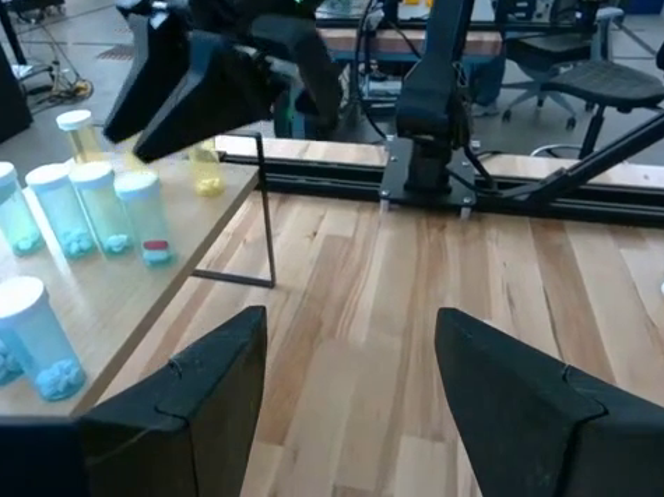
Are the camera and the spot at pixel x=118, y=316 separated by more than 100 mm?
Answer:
Yes
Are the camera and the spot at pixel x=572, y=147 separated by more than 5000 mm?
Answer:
No
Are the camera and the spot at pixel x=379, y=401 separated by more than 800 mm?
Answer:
No
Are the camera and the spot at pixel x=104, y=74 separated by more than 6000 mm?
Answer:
No
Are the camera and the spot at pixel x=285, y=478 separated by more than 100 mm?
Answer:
Yes
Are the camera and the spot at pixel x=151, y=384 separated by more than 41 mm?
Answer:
Yes
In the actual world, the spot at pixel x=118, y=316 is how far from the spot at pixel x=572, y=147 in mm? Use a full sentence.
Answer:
In the real scene, the spot at pixel x=118, y=316 and the spot at pixel x=572, y=147 are separated by 2549 mm, point to point.
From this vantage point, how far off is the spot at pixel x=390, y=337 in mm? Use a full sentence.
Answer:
The spot at pixel x=390, y=337 appears at a camera distance of 437 mm.
